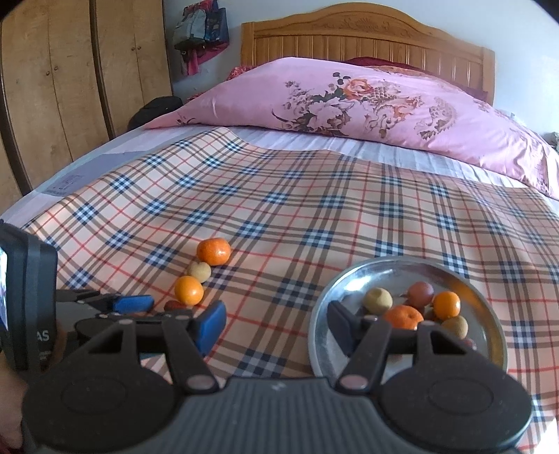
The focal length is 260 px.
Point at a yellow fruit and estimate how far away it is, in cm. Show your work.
Pixel: (377, 300)
Opposite edges: (365, 309), (389, 292)
Apparent size = sqrt((389 - 365)^2 + (309 - 292)^2) = 29 px
Actual size ≈ 3.0 cm
Depth = focal length * actual size / apparent size = 260 * 3.0 / 29 = 26.9 cm
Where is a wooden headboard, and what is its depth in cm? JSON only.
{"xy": [367, 38], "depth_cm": 134.9}
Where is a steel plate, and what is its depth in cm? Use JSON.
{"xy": [349, 279], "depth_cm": 27.1}
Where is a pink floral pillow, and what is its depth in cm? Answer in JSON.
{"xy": [367, 101], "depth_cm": 67.8}
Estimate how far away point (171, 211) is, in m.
0.439
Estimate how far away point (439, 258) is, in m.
0.309
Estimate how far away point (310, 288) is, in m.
0.295
